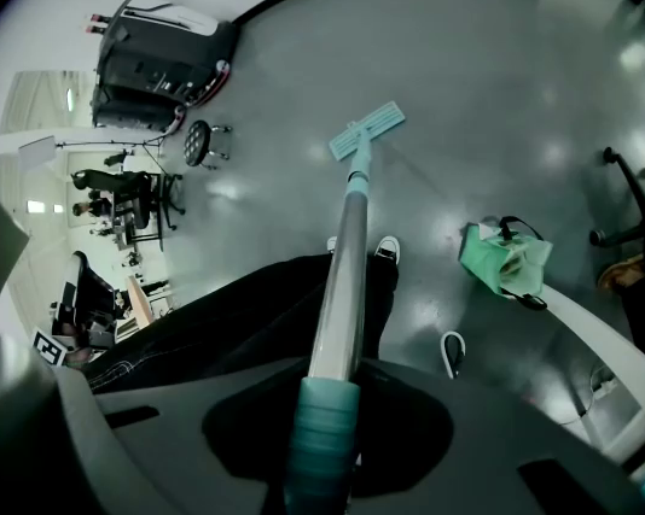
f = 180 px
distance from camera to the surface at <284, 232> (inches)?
I'd estimate 42.2 inches.
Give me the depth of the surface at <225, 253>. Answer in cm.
It's 142.9 centimetres away.
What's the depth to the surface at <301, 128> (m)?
Maybe 0.897 metres.
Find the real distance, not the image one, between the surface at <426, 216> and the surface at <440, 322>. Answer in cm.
About 49.5 centimetres, straight-line.
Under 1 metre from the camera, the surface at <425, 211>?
yes
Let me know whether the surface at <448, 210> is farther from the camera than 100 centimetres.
no
